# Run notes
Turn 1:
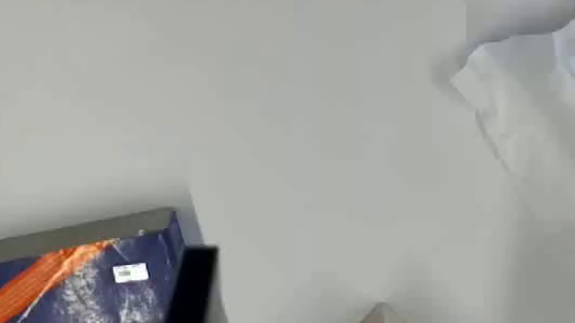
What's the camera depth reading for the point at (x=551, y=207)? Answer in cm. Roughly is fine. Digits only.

63

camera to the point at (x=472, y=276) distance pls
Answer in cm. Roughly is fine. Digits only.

66

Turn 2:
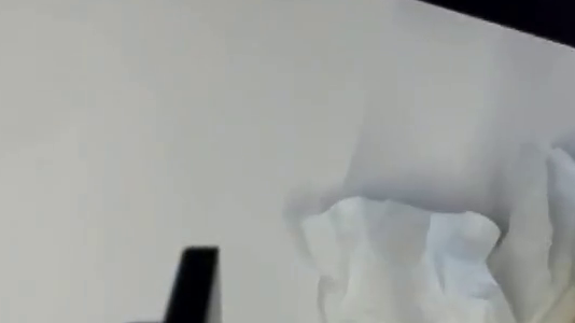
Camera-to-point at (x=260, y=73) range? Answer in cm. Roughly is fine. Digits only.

45

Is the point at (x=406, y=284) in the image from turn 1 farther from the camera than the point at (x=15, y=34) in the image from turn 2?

Yep.

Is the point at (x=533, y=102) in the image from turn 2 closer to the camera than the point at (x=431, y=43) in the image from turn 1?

Yep.

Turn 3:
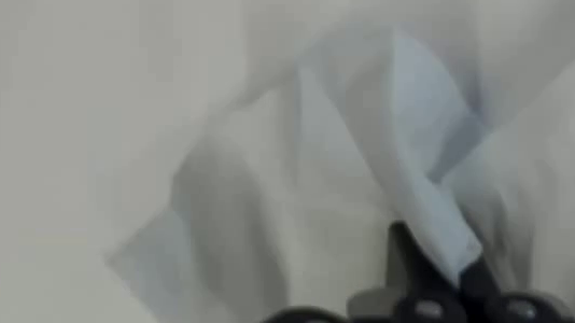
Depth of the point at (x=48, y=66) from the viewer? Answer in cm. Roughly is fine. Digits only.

18

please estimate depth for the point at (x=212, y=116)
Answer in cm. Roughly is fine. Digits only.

17

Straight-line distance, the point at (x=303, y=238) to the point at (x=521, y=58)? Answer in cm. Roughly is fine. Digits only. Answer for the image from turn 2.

16

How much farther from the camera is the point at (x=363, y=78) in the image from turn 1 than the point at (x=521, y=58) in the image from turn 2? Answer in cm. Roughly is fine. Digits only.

16

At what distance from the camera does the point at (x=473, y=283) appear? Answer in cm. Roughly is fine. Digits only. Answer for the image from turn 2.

41

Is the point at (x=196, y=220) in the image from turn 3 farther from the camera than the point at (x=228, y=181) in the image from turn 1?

Nope.

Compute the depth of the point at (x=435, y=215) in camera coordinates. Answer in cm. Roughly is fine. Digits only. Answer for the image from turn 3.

16

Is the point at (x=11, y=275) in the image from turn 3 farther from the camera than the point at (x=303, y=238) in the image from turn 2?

Nope.

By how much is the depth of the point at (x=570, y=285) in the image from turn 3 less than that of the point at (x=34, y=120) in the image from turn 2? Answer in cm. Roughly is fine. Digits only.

30

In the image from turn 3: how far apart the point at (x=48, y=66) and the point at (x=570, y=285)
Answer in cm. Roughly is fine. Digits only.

12

